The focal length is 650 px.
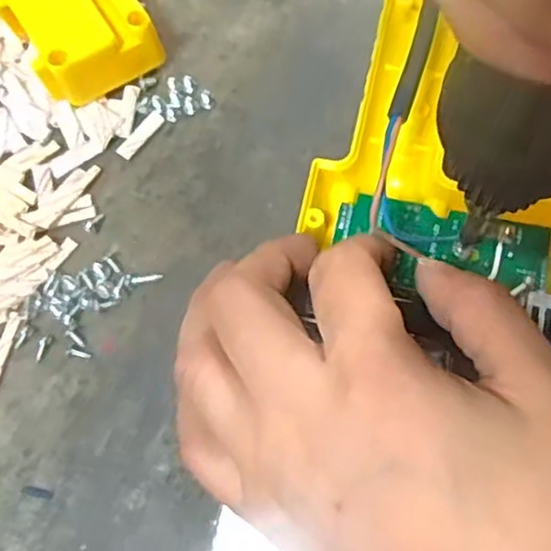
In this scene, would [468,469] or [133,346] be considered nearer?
[468,469]

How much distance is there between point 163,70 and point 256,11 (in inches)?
1.97

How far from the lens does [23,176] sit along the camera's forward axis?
274 millimetres

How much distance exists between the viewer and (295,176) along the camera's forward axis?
0.867ft

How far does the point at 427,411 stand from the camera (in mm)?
144

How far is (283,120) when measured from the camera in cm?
27.5

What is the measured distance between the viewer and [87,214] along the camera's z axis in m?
0.27

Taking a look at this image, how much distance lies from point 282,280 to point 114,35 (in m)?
0.13

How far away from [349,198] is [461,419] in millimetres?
118

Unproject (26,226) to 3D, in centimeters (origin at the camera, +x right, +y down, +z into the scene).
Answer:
(-9.5, -1.9, 26.6)

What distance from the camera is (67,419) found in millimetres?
243

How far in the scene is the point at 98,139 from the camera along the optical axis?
27.8 centimetres

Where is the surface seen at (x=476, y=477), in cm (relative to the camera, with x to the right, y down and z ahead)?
(4.6, 4.6, 14.2)

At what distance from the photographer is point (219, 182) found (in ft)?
0.87

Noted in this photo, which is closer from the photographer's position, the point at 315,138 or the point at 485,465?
the point at 485,465

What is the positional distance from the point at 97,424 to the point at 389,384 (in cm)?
13.3

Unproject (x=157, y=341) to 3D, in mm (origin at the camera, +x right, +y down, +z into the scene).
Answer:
(-43, 25, 250)

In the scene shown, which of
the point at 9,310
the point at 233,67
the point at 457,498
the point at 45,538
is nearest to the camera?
the point at 457,498

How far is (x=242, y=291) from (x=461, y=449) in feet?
0.23

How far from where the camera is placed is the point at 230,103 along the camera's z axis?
0.28m

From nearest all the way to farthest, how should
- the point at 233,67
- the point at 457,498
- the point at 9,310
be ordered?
the point at 457,498 → the point at 9,310 → the point at 233,67

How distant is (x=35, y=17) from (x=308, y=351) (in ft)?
0.61

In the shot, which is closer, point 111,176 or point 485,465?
point 485,465
